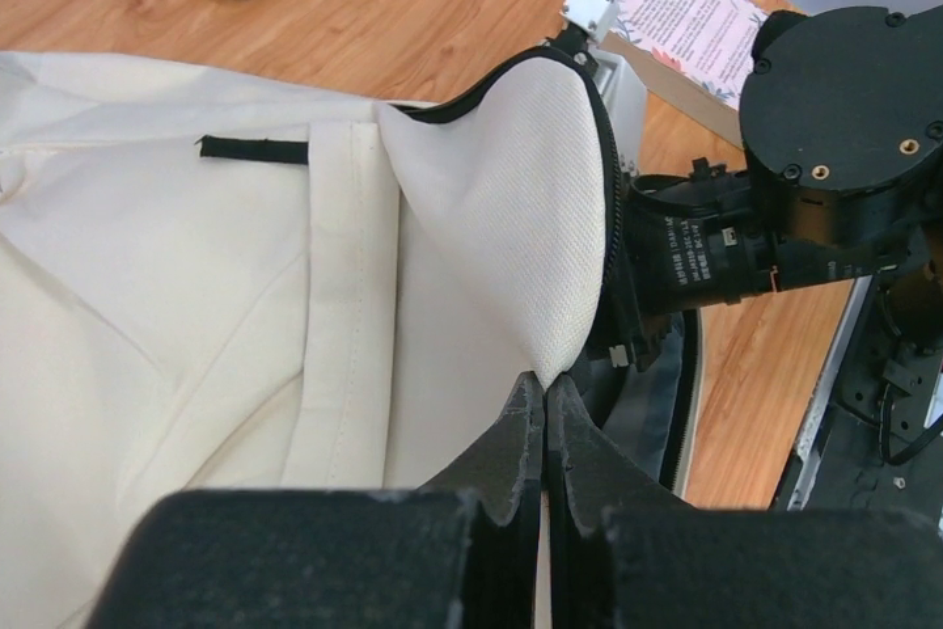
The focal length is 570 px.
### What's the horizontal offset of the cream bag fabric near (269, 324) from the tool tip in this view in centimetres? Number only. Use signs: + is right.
-14

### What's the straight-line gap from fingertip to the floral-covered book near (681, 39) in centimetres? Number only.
41

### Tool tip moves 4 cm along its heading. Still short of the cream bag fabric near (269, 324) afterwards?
yes

